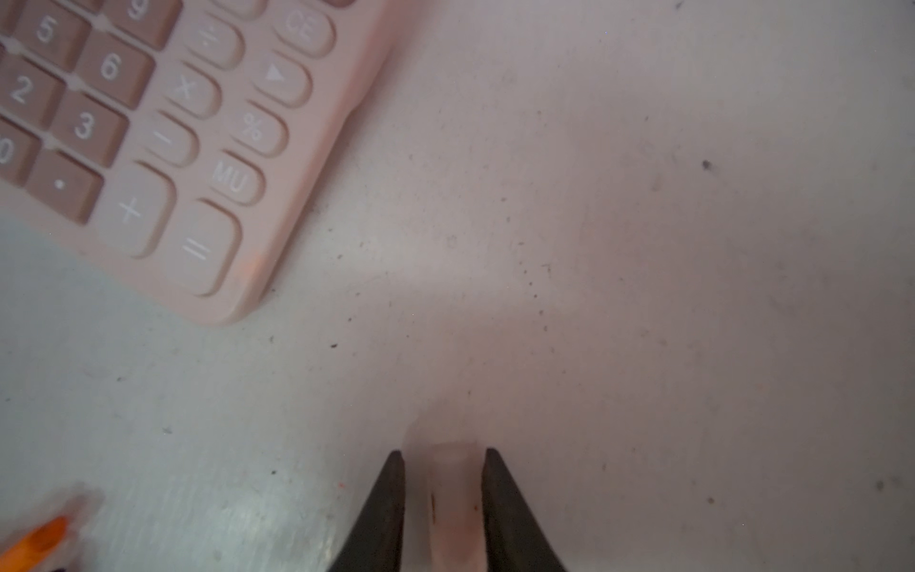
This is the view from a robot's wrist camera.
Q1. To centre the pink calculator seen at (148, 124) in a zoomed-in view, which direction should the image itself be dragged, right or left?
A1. Right.

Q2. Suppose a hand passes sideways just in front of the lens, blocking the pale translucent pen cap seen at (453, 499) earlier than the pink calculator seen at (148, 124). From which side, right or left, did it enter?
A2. Right.

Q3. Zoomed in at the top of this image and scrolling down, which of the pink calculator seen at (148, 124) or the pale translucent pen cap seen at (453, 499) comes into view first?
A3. The pink calculator.

